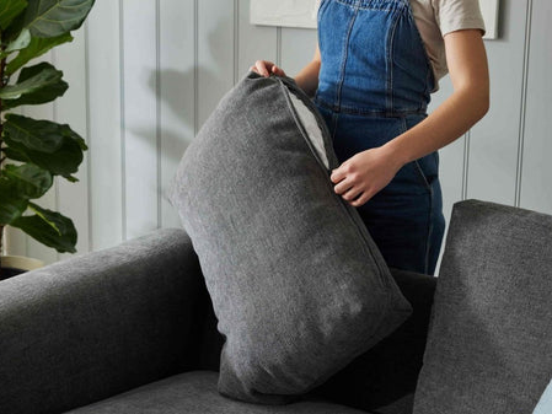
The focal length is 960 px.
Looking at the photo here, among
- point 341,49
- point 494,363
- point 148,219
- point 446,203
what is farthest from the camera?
point 148,219

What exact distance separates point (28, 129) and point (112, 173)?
0.41m

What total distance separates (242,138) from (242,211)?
0.14 m

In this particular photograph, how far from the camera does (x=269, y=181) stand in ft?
5.36

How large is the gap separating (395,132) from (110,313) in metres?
0.63

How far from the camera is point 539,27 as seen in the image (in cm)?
211

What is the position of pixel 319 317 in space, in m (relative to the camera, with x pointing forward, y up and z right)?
(1.57, -0.18, 0.07)

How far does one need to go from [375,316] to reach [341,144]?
15.5 inches

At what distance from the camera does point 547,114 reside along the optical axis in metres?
2.13

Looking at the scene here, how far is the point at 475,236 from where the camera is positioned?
1.59m

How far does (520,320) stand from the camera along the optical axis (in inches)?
59.1

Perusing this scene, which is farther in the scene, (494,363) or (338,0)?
(338,0)

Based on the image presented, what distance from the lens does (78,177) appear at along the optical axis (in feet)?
9.48

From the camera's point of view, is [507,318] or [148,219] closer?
[507,318]

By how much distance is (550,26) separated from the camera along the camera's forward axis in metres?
2.10

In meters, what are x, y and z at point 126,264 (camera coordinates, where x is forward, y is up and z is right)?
(1.86, -0.11, -0.29)

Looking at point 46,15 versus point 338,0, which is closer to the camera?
point 338,0

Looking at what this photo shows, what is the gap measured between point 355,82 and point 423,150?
23 cm

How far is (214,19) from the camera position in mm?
2561

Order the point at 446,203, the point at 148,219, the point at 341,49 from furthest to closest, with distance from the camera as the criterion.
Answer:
the point at 148,219
the point at 446,203
the point at 341,49

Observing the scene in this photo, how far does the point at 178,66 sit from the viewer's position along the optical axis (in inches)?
104

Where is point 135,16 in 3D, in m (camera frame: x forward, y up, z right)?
(2.68, 0.53, -0.39)

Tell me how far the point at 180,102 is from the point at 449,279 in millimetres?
1256
